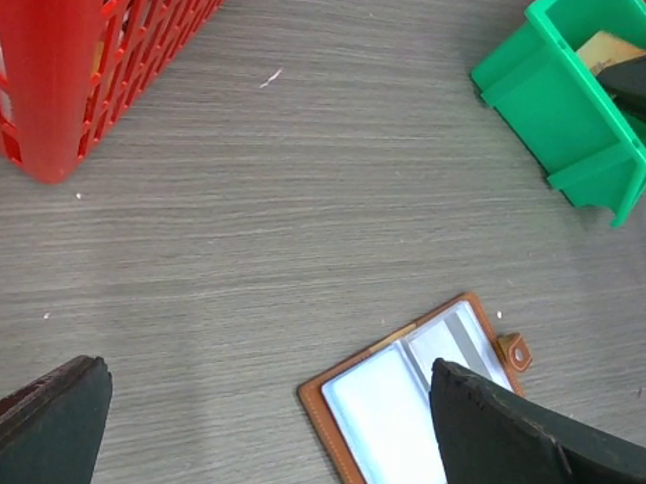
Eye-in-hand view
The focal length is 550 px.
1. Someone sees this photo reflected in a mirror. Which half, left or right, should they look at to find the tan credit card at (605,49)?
left
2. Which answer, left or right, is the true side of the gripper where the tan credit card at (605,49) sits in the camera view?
right
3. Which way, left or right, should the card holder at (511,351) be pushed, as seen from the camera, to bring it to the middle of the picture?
left
